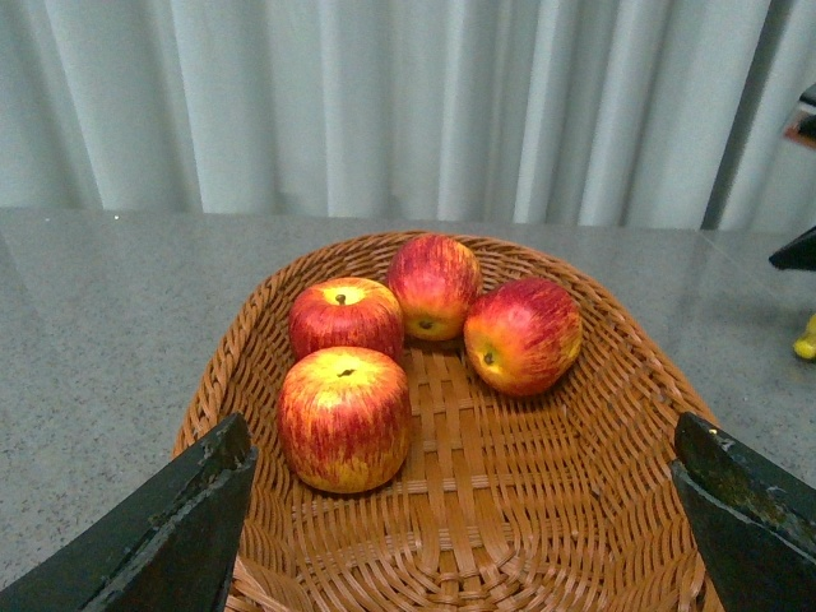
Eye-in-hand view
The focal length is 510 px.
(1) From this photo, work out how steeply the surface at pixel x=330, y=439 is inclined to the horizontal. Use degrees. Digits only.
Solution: 73
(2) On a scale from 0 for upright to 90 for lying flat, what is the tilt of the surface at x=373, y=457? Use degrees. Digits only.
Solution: 3
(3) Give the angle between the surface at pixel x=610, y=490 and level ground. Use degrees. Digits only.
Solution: 53
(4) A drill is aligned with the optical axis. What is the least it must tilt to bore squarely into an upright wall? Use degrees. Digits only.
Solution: 29
